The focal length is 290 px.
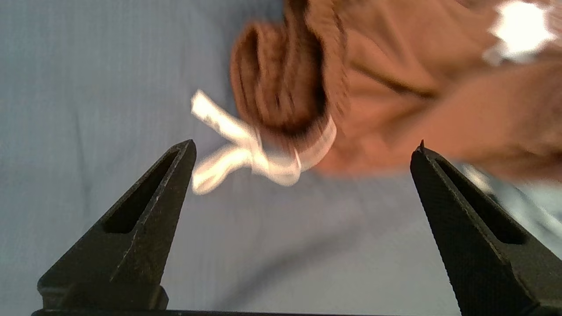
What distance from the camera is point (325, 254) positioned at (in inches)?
10.28

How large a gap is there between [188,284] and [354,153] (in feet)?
0.527

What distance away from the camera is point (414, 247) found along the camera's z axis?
32.0 cm

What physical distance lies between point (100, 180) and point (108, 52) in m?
0.083

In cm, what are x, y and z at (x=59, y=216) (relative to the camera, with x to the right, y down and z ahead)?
(-13.6, 3.3, 17.1)

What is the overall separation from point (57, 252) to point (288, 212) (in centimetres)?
15.8

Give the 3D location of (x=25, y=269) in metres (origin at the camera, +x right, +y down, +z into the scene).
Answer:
(-0.150, 0.062, 0.165)

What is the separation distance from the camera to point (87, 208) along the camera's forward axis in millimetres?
178

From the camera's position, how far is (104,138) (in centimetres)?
18.2

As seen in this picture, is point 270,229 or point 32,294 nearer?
point 32,294

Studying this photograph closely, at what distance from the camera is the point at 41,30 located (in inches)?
6.48

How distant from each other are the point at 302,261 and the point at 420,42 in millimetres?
218

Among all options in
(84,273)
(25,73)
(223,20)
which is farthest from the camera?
(223,20)

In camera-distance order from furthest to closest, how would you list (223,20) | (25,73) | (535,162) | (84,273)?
(535,162) > (223,20) > (25,73) > (84,273)

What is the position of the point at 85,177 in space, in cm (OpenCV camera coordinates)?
(-12.4, 0.9, 17.7)

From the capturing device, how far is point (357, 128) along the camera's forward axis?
0.225 meters

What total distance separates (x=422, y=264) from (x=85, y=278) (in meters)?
0.351

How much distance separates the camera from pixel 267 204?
231 mm

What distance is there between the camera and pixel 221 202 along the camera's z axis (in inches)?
8.44

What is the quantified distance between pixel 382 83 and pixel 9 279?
0.930ft

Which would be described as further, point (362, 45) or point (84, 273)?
point (362, 45)

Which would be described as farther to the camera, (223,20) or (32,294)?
(223,20)

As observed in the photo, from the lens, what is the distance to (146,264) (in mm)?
81
